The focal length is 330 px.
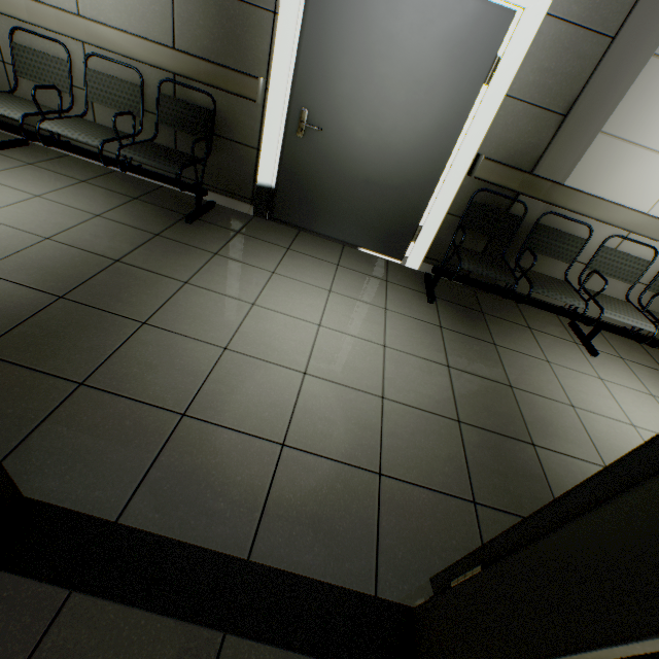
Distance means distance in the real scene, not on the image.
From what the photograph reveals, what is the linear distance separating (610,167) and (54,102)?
5131mm

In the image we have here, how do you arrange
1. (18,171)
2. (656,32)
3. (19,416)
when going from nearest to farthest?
(19,416) → (656,32) → (18,171)

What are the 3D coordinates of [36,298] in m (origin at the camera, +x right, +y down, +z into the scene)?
(-1.68, -0.18, 1.89)

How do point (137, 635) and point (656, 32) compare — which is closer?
point (137, 635)

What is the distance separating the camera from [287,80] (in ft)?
9.11

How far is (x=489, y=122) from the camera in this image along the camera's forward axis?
2.73 metres

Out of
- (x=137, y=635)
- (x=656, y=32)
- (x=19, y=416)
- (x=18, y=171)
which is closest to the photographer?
(x=137, y=635)

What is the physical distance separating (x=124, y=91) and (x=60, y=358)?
8.87ft

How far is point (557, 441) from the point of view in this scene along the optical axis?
84.7 inches

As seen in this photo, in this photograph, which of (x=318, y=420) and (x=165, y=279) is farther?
(x=165, y=279)

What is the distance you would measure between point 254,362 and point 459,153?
254 cm

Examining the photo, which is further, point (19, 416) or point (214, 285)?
point (214, 285)

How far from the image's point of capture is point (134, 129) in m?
2.90

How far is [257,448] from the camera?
1562 millimetres

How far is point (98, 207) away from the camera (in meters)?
2.81

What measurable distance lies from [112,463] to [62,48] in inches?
146

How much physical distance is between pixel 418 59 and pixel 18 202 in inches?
130

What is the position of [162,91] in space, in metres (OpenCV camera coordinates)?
(-1.52, -2.16, 2.98)

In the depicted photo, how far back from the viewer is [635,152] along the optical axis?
272 cm

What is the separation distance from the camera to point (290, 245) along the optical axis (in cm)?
323

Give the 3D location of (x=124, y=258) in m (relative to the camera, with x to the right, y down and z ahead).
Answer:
(-1.48, -0.51, 2.37)

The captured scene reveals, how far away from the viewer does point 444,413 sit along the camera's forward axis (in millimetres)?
2066

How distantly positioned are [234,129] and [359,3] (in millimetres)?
1395
